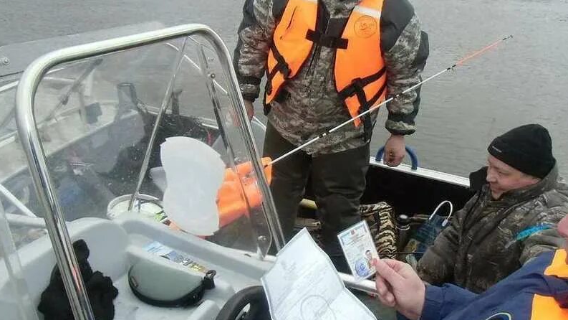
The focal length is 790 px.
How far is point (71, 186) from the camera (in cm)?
174.9
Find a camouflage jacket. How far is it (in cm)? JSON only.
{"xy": [317, 69], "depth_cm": 277.8}
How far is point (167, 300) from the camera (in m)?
1.77
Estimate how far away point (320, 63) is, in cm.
276.6
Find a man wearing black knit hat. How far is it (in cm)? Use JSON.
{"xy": [331, 69], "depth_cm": 276.7}
